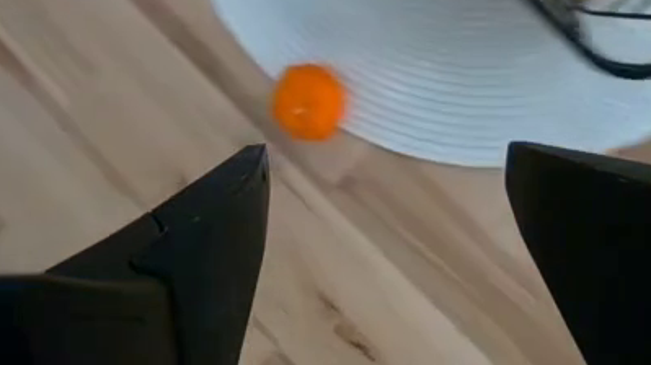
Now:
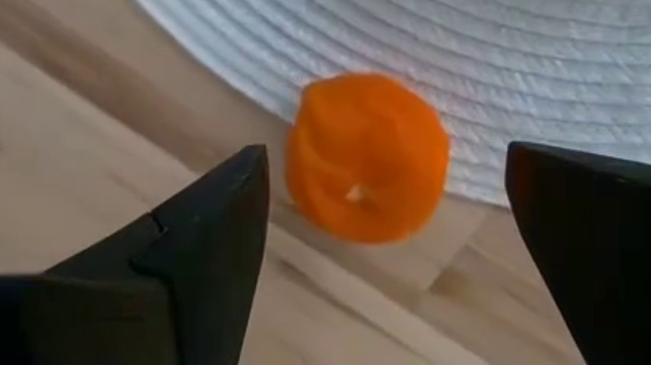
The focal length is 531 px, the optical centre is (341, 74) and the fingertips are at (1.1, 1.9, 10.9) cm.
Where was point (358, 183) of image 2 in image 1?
[299, 107]
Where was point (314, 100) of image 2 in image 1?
[290, 73]
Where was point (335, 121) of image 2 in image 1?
[297, 83]
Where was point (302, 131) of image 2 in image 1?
[279, 81]
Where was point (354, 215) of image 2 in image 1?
[295, 121]
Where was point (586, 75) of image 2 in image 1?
[424, 84]
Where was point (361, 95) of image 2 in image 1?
[307, 70]
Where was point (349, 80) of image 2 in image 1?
[307, 67]
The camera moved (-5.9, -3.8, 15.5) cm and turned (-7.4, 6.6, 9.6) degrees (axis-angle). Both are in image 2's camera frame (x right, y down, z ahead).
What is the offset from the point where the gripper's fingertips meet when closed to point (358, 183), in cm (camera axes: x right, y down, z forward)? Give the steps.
Match in image 1: (299, 107)
Lens distortion: small
Corrected for the turn = (299, 107) rotated by (7.4, -6.6, -9.6) degrees = (237, 50)
Parallax in y = 50 - 183 = -133 px
Pixels from centre = 50 - 74 = -24 px
Depth = (focal length * move down - pixels from centre * move ahead) / parallax = (531 * (-3.8) - (-24) * 15.5) / (-133) = (-2017.8 - (-372)) / (-133) = -1645.8 / (-133) = 12.4 cm
Right of the camera = (x - centre x) * depth / focal length = (358 - 341) * 12.4 / 531 = 0.4 cm
Down from the camera = (y - centre y) * depth / focal length = (183 - 74) * 12.4 / 531 = 2.5 cm
Offset = (right, down, depth) - fingertips = (0.4, 2.5, 12.4) - (1.1, 1.9, 10.9) = (-0.7, 0.6, 1.5) cm
Between the fingers? maybe
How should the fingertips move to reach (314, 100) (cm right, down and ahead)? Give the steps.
Match in image 1: (290, 73)
Lens distortion: small
Corrected for the turn = (290, 73) rotated by (7.4, -6.6, -9.6) degrees = (222, 18)
Parallax in x = 222 - 314 = -92 px
Pixels from centre = 222 - 341 = -119 px
Depth = (focal length * move right - pixels from centre * move ahead) / parallax = (531 * (-5.9) - (-119) * 15.5) / (-92) = (-3132.9 - (-1844.5)) / (-92) = -1288.4 / (-92) = 14.0 cm
Right of the camera = (x - centre x) * depth / focal length = (314 - 341) * 14.0 / 531 = -0.7 cm
Down from the camera = (y - centre y) * depth / focal length = (100 - 74) * 14.0 / 531 = 0.7 cm
Offset = (right, down, depth) - fingertips = (-0.7, 0.7, 14.0) - (1.1, 1.9, 10.9) = (-1.8, -1.2, 3.1) cm
Between the fingers? no
